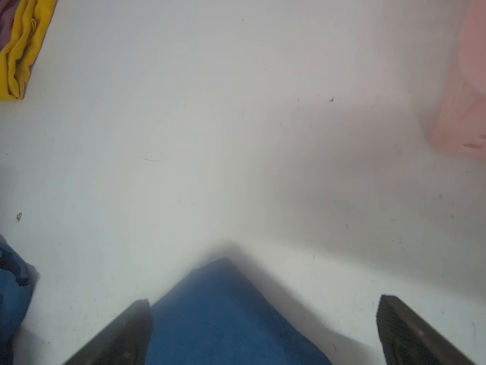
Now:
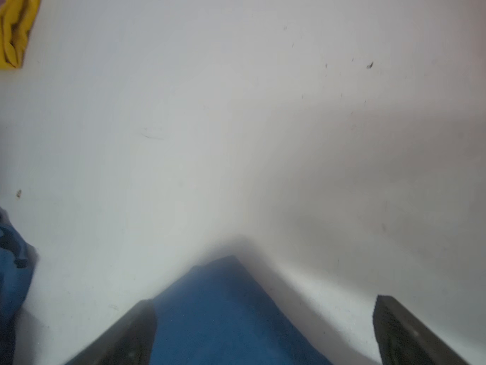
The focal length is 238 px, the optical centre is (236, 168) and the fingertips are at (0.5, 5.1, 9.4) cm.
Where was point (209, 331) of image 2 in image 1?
[206, 326]
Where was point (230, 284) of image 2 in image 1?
[224, 283]
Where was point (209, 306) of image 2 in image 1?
[206, 303]
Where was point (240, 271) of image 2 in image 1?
[233, 271]
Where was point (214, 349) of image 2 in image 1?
[211, 341]
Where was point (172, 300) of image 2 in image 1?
[172, 302]
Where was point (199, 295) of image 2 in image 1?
[196, 294]
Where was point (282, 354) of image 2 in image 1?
[270, 335]
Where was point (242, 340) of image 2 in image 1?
[236, 330]
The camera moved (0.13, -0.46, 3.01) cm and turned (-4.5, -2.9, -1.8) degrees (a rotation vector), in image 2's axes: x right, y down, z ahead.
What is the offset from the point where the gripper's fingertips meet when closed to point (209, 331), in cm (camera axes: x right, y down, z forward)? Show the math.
Same point in image 1: (206, 326)
Lens distortion: small
Corrected for the turn = (206, 326) rotated by (4.5, 2.9, 1.8) degrees = (215, 299)
Disparity in y = 299 - 331 = -32 px
Pixels from centre = 299 - 168 = 131 px
Depth = (focal length * move down - pixels from centre * move ahead) / disparity = (238 * (-0.46) - 131 * 3.01) / (-32) = (-109.48 - 394.31) / (-32) = -503.79 / (-32) = 15.7 cm
Right of the camera ≈ -1.9 cm
Down from the camera ≈ 10.1 cm
From the fingertips = (right, down, depth) - fingertips = (-1.9, 10.1, 15.7) - (0.5, 5.1, 9.4) = (-2.4, 5.0, 6.3) cm
Would the fingertips close on that exact spot? no
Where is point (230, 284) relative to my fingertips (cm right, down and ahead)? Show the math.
Same point in image 1: (224, 283)
Lens distortion: small
Corrected for the turn = (224, 283) rotated by (4.5, 2.9, 1.8) degrees = (233, 260)
Disparity in y = 260 - 284 = -24 px
Pixels from centre = 260 - 168 = 92 px
Depth = (focal length * move down - pixels from centre * move ahead) / disparity = (238 * (-0.46) - 92 * 3.01) / (-24) = (-109.48 - 276.92) / (-24) = -386.4 / (-24) = 16.1 cm
Right of the camera ≈ -0.5 cm
Down from the camera ≈ 7.3 cm
From the fingertips = (right, down, depth) - fingertips = (-0.5, 7.3, 16.1) - (0.5, 5.1, 9.4) = (-1.0, 2.2, 6.7) cm
Would the fingertips close on that exact spot? no
